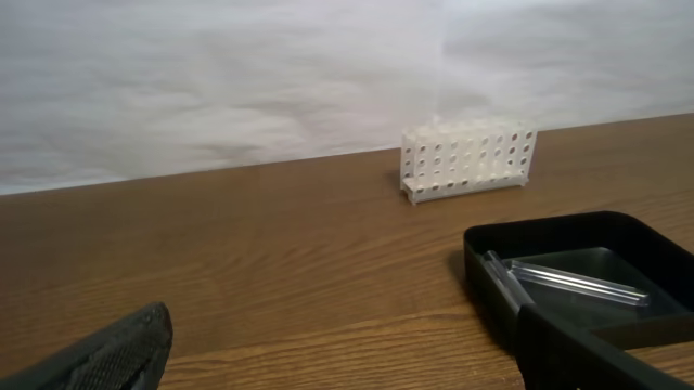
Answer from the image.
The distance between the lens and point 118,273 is 39.1 cm.
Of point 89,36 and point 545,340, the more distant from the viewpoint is point 89,36.
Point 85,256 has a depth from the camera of 42.3 cm.
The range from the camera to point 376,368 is 27.4 cm.
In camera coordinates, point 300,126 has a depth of 60.9 cm.
